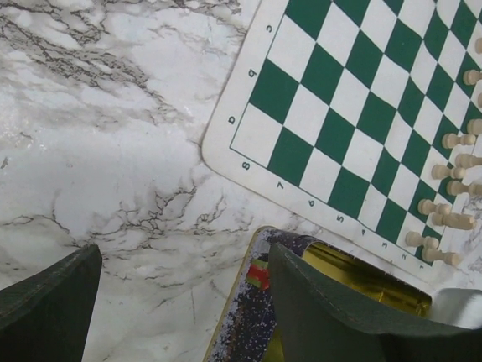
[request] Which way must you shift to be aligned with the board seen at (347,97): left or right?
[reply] Right.
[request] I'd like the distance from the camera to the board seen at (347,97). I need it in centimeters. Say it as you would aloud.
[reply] Thirty-one centimetres.
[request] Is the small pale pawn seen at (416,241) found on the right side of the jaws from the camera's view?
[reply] Yes.
